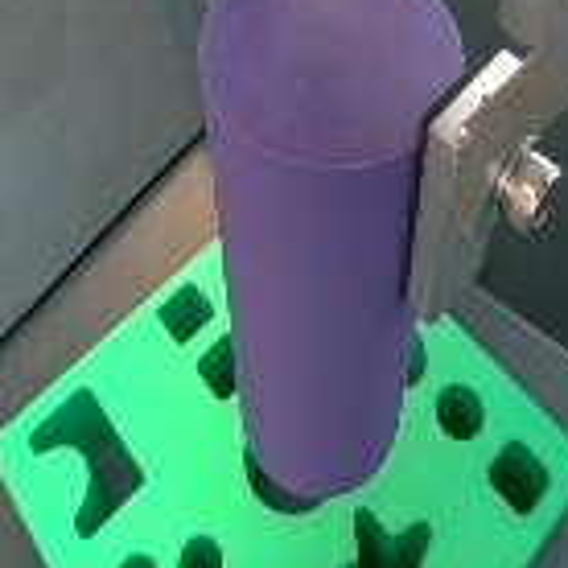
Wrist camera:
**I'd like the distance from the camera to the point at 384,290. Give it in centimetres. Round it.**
about 14cm

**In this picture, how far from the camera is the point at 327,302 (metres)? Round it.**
about 0.13m

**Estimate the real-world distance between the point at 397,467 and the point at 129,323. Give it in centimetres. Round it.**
about 17cm

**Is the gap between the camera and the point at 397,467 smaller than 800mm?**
yep

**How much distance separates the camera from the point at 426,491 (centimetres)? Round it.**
about 32cm

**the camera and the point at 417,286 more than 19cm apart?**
nope

